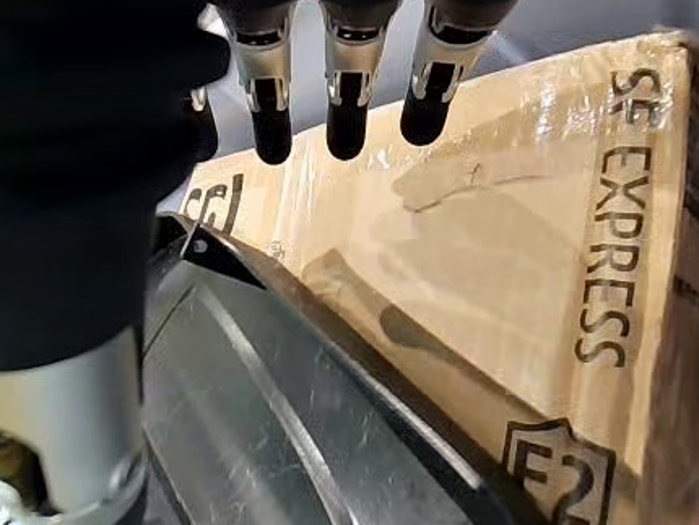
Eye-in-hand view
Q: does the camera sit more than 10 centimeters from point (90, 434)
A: No
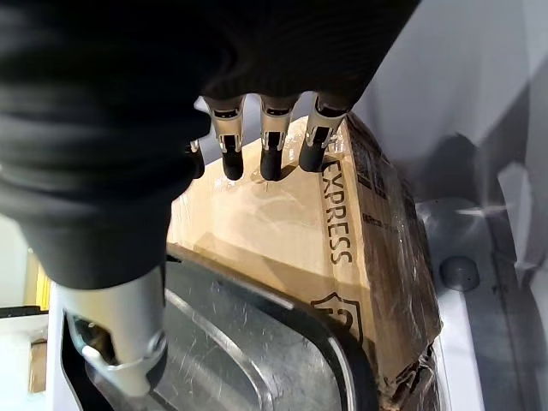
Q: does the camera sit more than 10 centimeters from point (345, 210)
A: Yes
